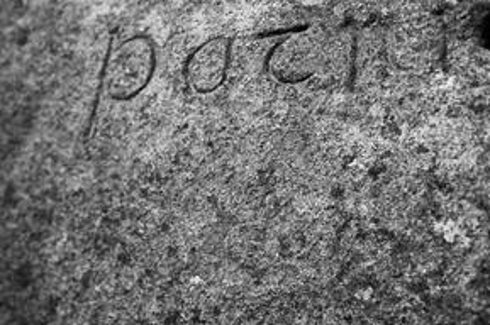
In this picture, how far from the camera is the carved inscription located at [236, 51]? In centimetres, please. 93.4
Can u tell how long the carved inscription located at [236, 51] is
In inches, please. 14.9
